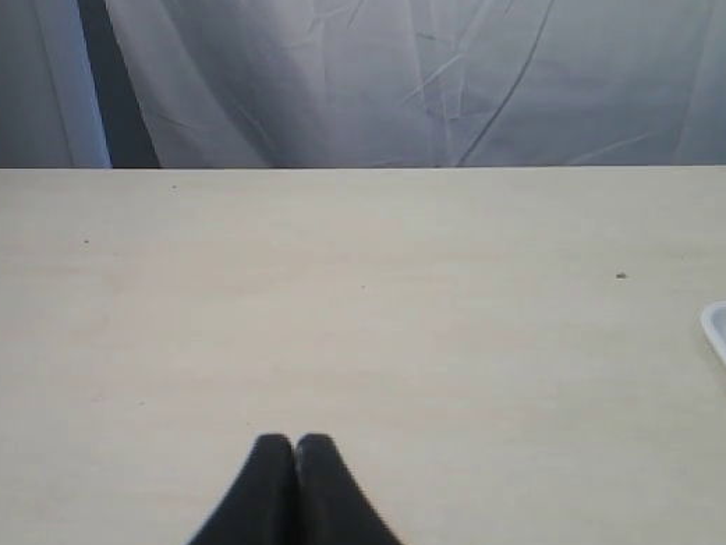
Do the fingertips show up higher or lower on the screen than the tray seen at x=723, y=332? lower
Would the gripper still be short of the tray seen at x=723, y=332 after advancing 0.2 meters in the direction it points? yes
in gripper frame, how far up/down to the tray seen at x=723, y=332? 0.093 meters down
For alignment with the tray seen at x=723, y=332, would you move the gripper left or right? right
